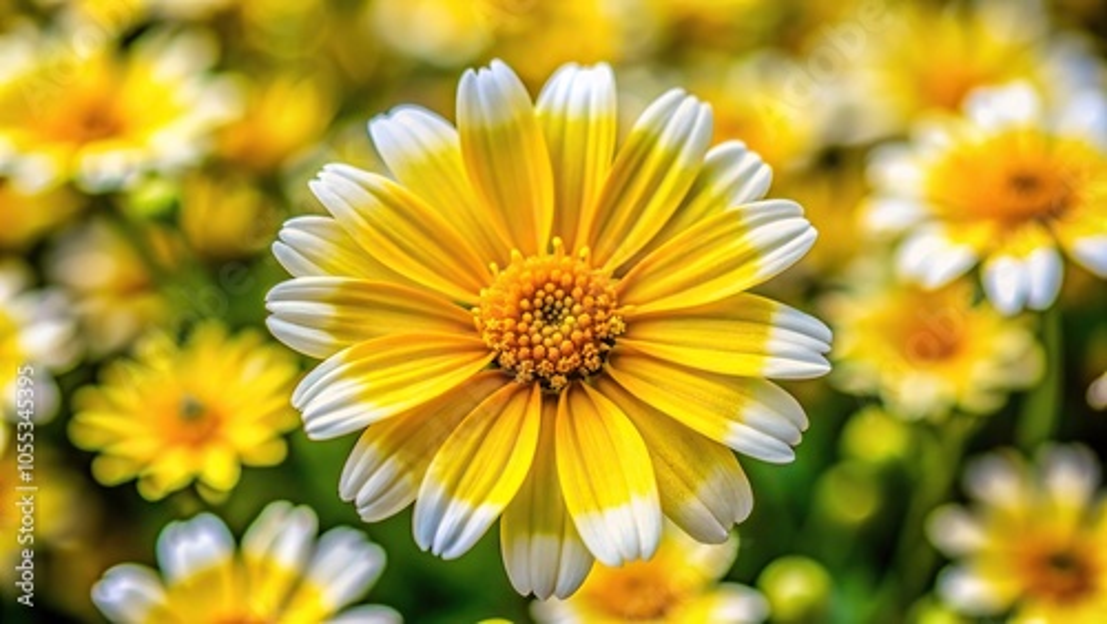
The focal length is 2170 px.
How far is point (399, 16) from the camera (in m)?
0.27
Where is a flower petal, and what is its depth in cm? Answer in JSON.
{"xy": [355, 313], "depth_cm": 16.3}
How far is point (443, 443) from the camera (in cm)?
16.1
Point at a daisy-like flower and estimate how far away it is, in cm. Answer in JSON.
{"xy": [547, 324], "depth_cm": 16.6}
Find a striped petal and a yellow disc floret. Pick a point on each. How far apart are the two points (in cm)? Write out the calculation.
Striped petal: at (716, 406), depth ≈ 16.0 cm
Yellow disc floret: at (550, 317), depth ≈ 16.7 cm
Offset across the image ≈ 1.4 cm
Depth offset = 16.7 - 16.0 = 0.7 cm
Total distance = sqrt(offset across the image^2 + depth offset^2) = sqrt(1.4^2 + 0.7^2) = 1.6 cm
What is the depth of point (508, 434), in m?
0.16
